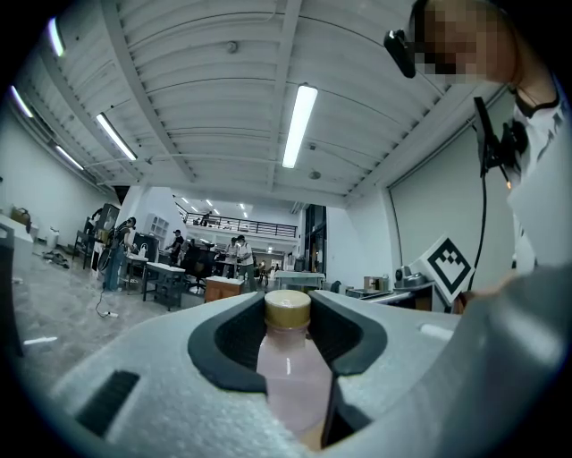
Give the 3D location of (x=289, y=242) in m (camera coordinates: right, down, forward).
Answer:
(0.132, 0.698, 5.169)

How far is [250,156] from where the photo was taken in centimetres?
217.2

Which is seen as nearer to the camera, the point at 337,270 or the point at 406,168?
the point at 406,168

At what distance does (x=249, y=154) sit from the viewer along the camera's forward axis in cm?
212.2

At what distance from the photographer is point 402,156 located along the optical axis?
149.6cm

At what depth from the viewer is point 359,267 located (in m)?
2.439

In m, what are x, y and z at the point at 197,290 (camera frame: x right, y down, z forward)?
(-2.027, 1.501, 2.590)

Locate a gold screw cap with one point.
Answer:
(288, 309)

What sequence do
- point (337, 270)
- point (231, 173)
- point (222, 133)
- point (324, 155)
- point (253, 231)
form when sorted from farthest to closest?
1. point (253, 231)
2. point (337, 270)
3. point (231, 173)
4. point (324, 155)
5. point (222, 133)

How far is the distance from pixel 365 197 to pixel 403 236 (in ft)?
3.609

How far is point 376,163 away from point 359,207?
996mm

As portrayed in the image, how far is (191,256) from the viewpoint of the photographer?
289.0cm

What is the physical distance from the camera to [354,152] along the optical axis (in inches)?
73.88

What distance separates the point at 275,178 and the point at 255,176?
43.5 centimetres

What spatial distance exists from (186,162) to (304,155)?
2.355m

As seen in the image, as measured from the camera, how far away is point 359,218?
2665 millimetres

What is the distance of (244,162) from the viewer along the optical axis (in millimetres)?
2308

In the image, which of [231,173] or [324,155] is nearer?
[324,155]
